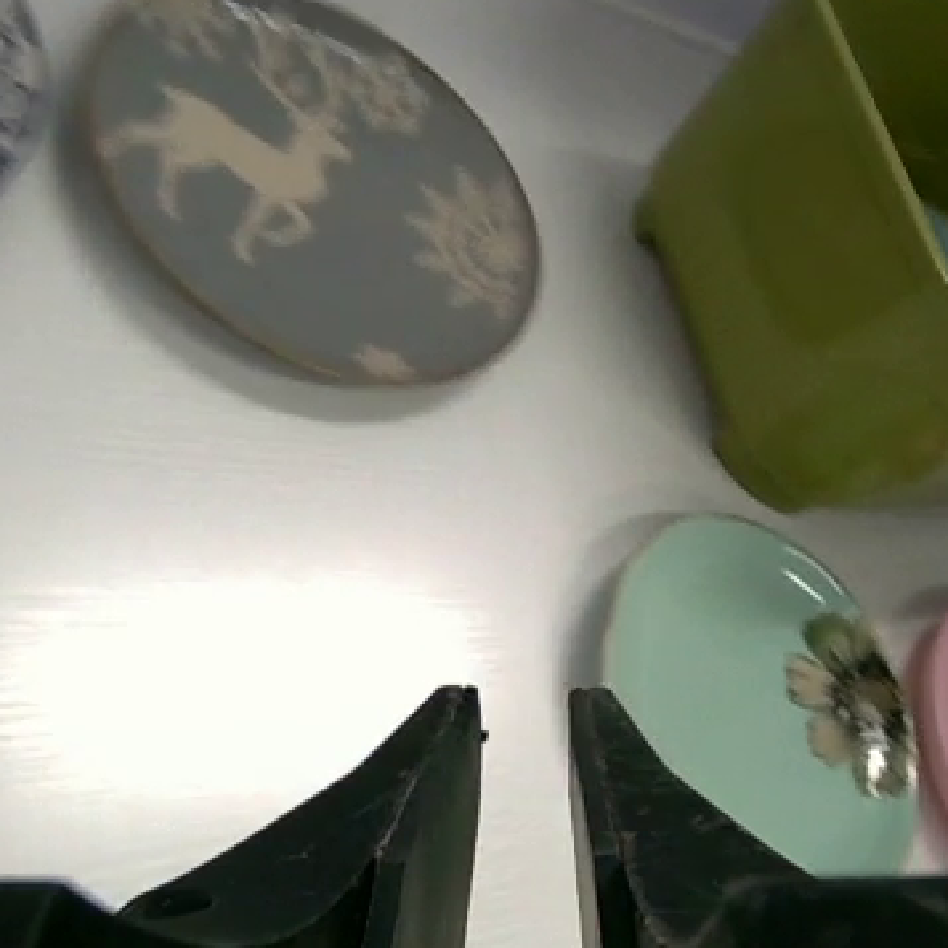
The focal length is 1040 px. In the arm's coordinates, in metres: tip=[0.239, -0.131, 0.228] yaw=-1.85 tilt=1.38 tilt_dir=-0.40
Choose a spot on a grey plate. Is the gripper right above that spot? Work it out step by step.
Grey plate: at (290, 163)
Spot straight below the gripper: (139, 917)
Offset right in the image: about 0.007 m
Offset up in the image: about 0.323 m
Image right, in the arm's axes = (cos(yaw), sin(yaw)) = (cos(-1.85), sin(-1.85)) = (-0.276, -0.961)
Image up, in the arm's axes = (-sin(yaw), cos(yaw)) = (0.961, -0.276)
Move = offset right * image right + offset up * image up = 0.007 * (-0.276, -0.961) + 0.323 * (0.961, -0.276) = (0.308, -0.096) m
Target = tip + move = (0.239, -0.131) + (0.308, -0.096) = (0.547, -0.227) m
Distance to move = sqrt(0.308^2 + (-0.096)^2) = 0.323 m
Lined up (within 0.02 m)? 0.323 >= 0.02, so no
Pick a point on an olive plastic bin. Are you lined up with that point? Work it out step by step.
Olive plastic bin: at (827, 269)
Spot straight below the gripper: (139, 917)
Offset right in the image: about 0.230 m
Offset up in the image: about 0.292 m
Image right, in the arm's axes = (cos(yaw), sin(yaw)) = (cos(-1.85), sin(-1.85)) = (-0.276, -0.961)
Image up, in the arm's axes = (-sin(yaw), cos(yaw)) = (0.961, -0.276)
Move = offset right * image right + offset up * image up = 0.230 * (-0.276, -0.961) + 0.292 * (0.961, -0.276) = (0.217, -0.302) m
Target = tip + move = (0.239, -0.131) + (0.217, -0.302) = (0.456, -0.433) m
Distance to move = sqrt(0.217^2 + (-0.302)^2) = 0.372 m
Lined up (within 0.02 m)? 0.372 >= 0.02, so no
